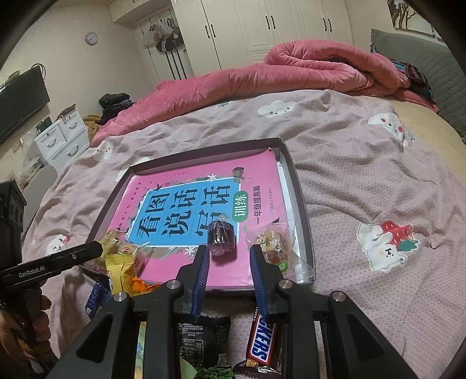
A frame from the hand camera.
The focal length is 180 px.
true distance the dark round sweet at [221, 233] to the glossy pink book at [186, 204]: 9.6 cm.
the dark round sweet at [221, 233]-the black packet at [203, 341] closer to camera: The black packet.
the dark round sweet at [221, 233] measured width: 2.9 cm.
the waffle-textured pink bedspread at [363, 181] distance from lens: 19.4 cm.
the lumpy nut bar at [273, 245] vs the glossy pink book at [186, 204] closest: The lumpy nut bar.
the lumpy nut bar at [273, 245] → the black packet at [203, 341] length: 9.8 cm.
